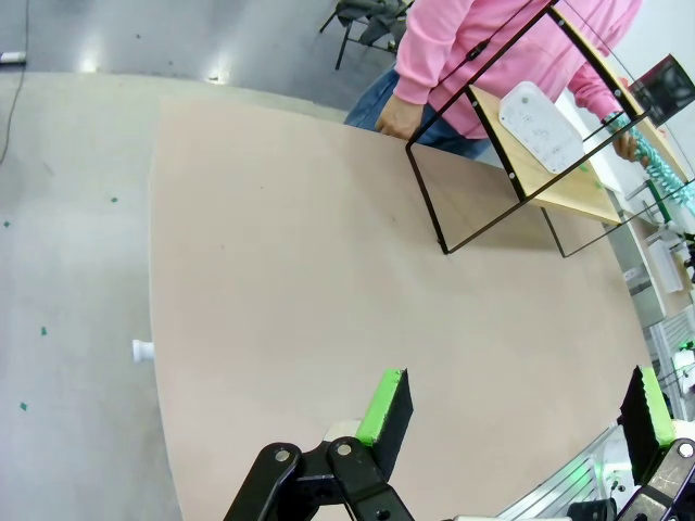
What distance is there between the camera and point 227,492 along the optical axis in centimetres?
31.0

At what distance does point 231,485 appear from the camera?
0.316 m

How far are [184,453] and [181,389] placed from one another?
0.197 feet

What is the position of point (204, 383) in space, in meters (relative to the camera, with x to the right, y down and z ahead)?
(-0.145, 0.099, 0.350)

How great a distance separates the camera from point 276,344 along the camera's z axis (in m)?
0.436

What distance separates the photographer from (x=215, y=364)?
1.213 ft

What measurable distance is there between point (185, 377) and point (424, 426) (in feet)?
1.043

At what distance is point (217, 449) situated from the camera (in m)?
0.326

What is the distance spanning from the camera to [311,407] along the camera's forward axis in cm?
42.6

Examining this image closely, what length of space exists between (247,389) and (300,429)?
75 mm

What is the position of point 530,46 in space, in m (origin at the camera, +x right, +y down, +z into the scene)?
(0.357, -0.480, 0.645)

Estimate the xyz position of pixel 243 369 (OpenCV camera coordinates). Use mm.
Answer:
(-116, 92, 389)

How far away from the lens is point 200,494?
292 mm

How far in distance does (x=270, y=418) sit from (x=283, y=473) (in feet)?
1.035

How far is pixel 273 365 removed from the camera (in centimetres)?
41.9

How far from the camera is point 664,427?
81 mm

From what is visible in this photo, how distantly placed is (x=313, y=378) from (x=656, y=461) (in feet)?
1.307
